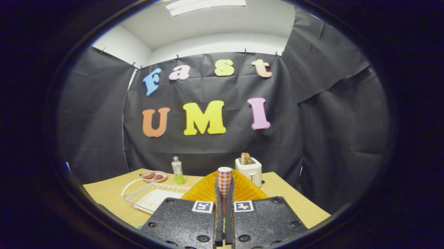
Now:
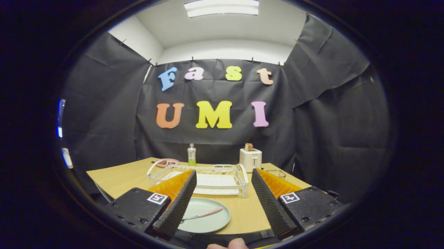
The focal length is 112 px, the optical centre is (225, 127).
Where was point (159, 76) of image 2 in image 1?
[144, 79]
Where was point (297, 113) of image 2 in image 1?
[303, 109]
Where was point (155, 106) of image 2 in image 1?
[141, 113]
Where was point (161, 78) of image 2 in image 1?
[146, 82]
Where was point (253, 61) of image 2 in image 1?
[247, 52]
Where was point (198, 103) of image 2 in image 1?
[185, 106]
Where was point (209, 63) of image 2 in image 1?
[195, 59]
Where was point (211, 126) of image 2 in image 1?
[201, 131]
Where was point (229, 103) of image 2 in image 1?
[221, 102]
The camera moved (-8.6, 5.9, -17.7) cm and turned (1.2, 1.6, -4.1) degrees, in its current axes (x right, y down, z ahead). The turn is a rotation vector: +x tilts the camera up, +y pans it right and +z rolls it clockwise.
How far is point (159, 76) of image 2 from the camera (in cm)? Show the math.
In image 1: (144, 79)
Lens distortion: too large to triangulate
Depth by eye: about 106.1 cm
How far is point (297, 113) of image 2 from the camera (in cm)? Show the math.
In image 1: (303, 109)
Lens distortion: too large to triangulate
Depth by eye: about 101.5 cm
